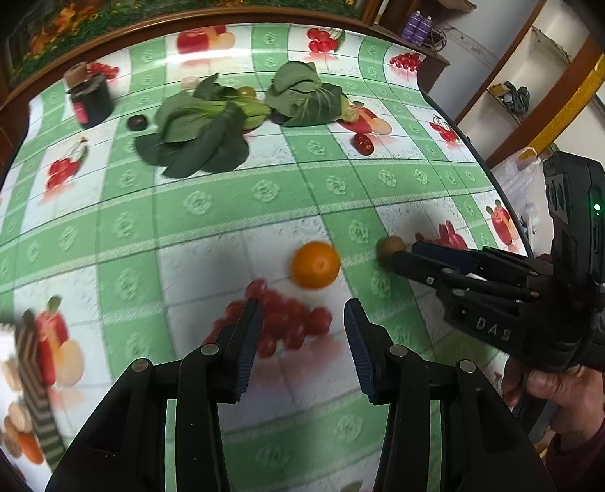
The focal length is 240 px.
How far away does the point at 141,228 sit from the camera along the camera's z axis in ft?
0.535

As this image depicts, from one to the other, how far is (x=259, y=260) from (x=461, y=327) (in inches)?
5.53

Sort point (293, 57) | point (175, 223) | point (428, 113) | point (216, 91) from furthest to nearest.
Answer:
point (428, 113) → point (293, 57) → point (216, 91) → point (175, 223)

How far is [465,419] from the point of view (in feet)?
0.136

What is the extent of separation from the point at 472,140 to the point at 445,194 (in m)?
1.285

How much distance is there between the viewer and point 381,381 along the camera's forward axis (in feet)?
0.218

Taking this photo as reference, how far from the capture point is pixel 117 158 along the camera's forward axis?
184mm

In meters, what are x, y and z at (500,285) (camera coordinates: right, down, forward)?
(0.114, 0.022, 0.103)

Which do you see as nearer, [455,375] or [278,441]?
[455,375]

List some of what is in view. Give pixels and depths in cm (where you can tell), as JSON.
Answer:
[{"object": "kiwi", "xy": [389, 246], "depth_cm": 18.8}, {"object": "dark jar", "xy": [91, 99]}, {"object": "orange", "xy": [316, 265], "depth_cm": 15.3}, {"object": "cabbage", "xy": [305, 97], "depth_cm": 23.1}, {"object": "small dark fruit", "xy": [137, 122], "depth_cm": 19.2}]

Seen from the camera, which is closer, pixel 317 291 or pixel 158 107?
pixel 317 291

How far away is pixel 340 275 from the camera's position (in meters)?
0.186

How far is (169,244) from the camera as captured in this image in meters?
0.164

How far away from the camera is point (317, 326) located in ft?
0.543

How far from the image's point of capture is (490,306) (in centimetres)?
8.6

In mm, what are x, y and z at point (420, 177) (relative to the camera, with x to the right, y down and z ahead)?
(146, -85, 266)

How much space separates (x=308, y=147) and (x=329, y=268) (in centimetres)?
14.5

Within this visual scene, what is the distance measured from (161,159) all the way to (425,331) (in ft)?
0.942
